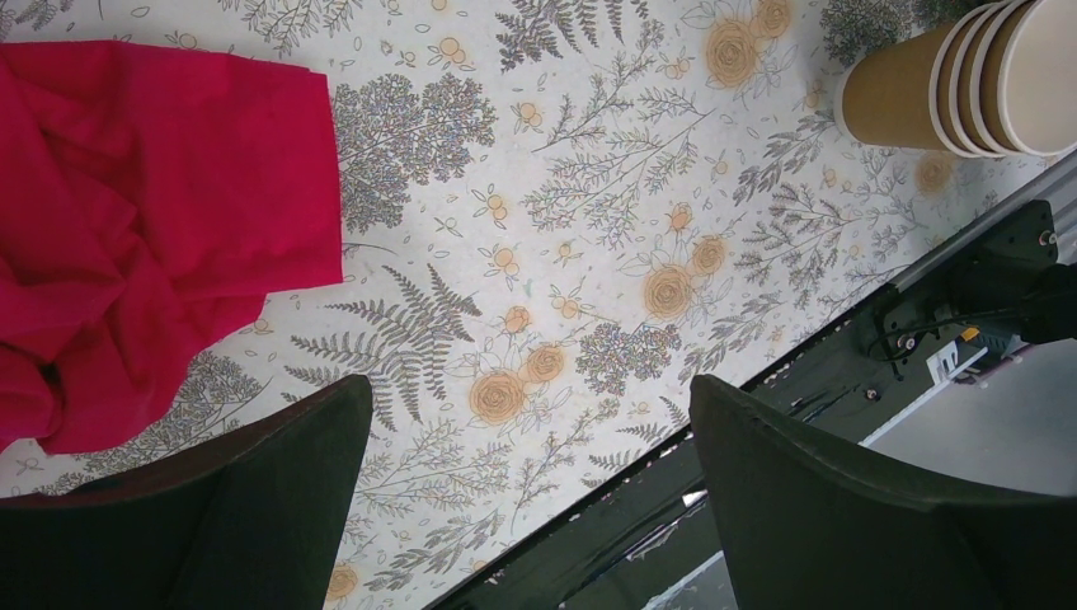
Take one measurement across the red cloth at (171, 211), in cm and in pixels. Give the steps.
Physical size: about 19.2 cm
Edges: (171, 48), (171, 406)
Size in pixels = 406 - 48 = 358 px
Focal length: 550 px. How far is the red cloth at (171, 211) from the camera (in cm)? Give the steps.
Depth = focal length * physical size / size in pixels = 550 * 19.2 / 358 = 29.5 cm
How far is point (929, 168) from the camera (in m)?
0.453
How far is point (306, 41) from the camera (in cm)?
30.4
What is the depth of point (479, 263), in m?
0.362
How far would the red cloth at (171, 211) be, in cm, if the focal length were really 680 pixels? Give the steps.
Depth = focal length * physical size / size in pixels = 680 * 19.2 / 358 = 36.5 cm
